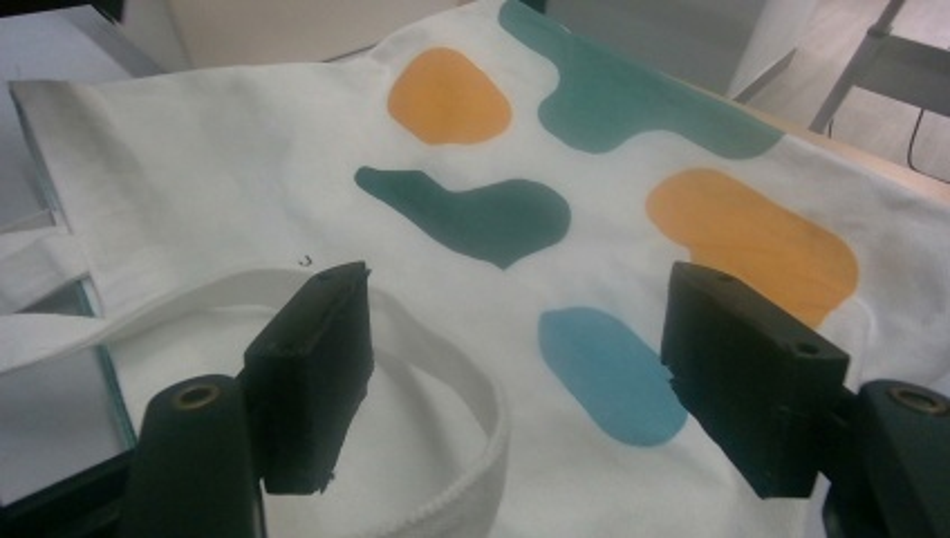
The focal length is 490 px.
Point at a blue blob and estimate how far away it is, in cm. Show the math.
Position in the image: (610, 375)
Opposite edges: (560, 309), (669, 440)
Size in pixels = sqrt((669 - 560)^2 + (440 - 309)^2) = 170 px
Actual size: about 6.9 cm
Distance = focal length * actual size / size in pixels = 490 * 6.9 / 170 = 19.9 cm
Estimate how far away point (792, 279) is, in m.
0.231
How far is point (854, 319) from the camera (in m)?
0.212
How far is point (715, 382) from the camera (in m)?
0.084
